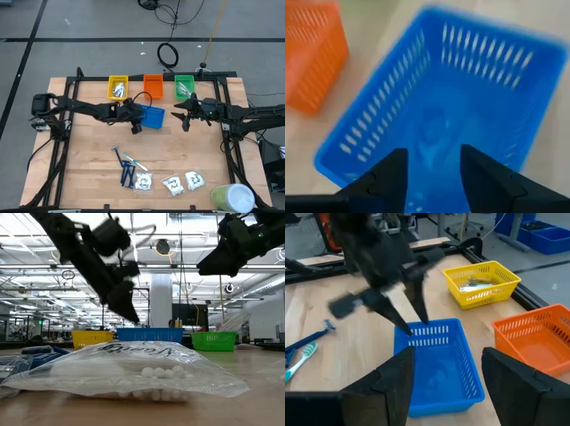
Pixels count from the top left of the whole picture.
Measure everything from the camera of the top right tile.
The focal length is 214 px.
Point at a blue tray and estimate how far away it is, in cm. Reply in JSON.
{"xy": [490, 92], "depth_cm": 19.7}
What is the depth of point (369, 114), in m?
0.165
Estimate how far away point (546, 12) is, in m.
0.226
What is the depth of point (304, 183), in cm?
19.2
